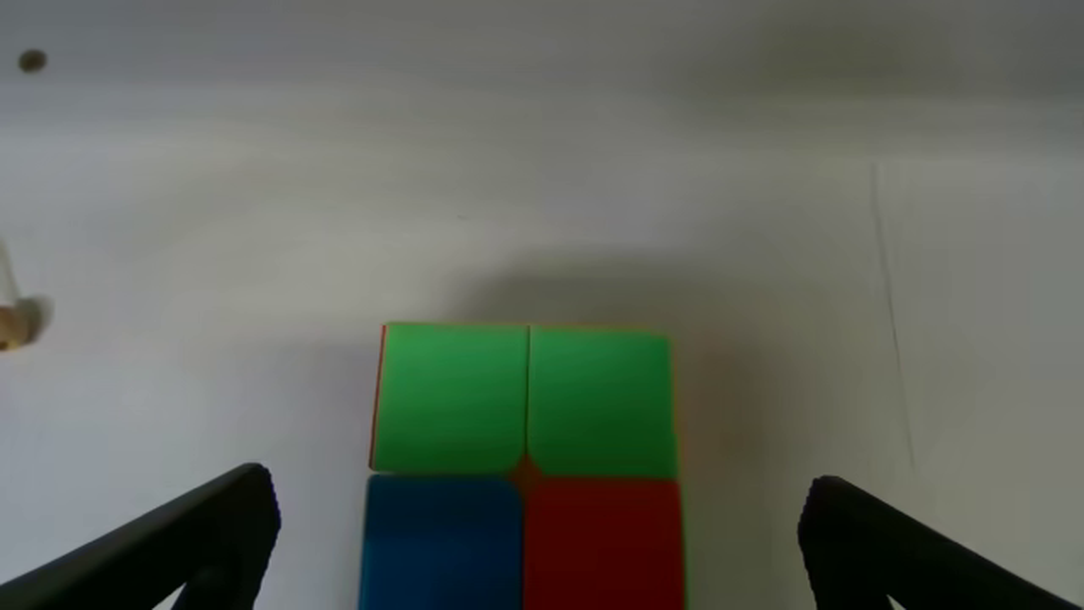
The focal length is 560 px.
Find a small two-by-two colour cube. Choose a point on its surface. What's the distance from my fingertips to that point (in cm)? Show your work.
Where the fingertips would meet: pixel (540, 480), depth ≈ 9.9 cm
Small two-by-two colour cube: pixel (525, 507), depth ≈ 9.9 cm
Forward = object depth − fingertip depth = 9.9 − 9.9 = 0.0 cm
Right of the fingertips ≈ -0.3 cm
Down from the fingertips ≈ 0.5 cm
Distance = √(forward² + right² + down²) = √(0.0² + (-0.3)² + 0.5²) = 0.6 cm
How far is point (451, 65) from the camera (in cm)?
18.3
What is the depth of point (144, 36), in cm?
18.4
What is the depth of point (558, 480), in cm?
10.1
